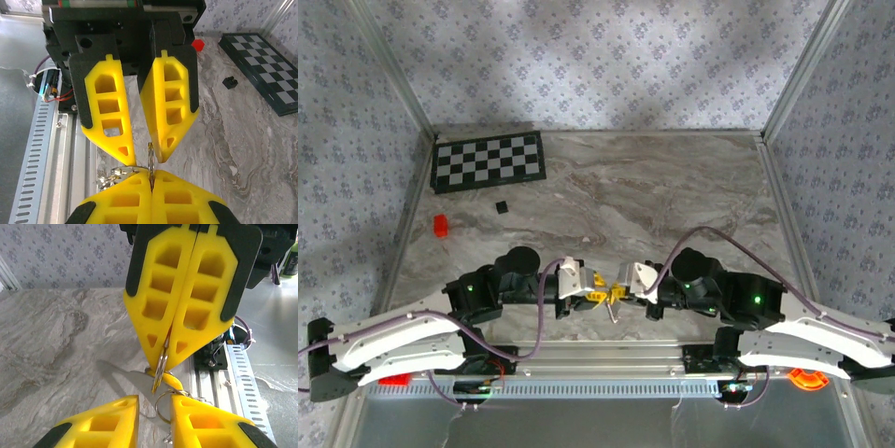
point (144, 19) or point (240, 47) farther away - point (240, 47)
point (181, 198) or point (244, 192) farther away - point (244, 192)
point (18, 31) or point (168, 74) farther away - point (18, 31)
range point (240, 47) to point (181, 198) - 27 inches
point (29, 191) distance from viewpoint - 12 inches
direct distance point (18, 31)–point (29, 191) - 19 inches
